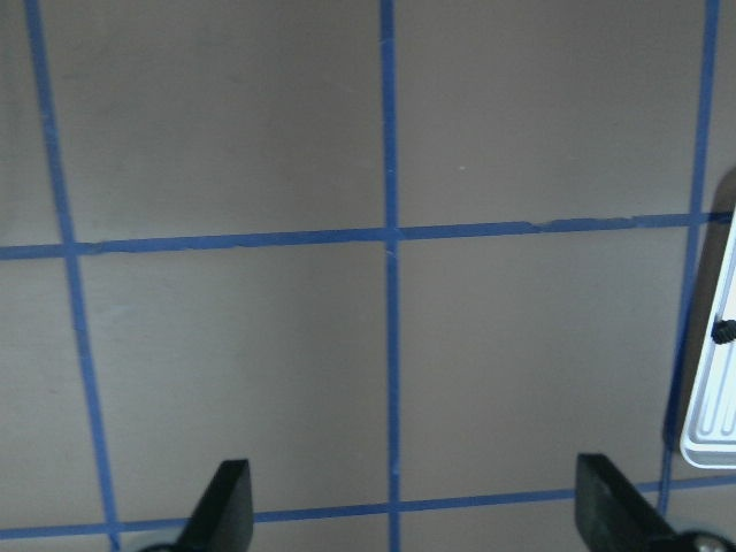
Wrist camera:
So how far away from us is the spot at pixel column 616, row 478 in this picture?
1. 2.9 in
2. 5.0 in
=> 2
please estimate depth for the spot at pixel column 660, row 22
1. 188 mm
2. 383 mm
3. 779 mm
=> 2
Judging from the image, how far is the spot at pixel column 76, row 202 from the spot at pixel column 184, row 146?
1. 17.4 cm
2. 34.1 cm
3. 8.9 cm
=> 3
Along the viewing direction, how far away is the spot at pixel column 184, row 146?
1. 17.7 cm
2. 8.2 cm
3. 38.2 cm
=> 3
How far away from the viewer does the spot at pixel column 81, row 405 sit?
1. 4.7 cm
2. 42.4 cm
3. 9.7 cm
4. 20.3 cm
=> 2
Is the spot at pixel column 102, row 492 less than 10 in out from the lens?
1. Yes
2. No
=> 2
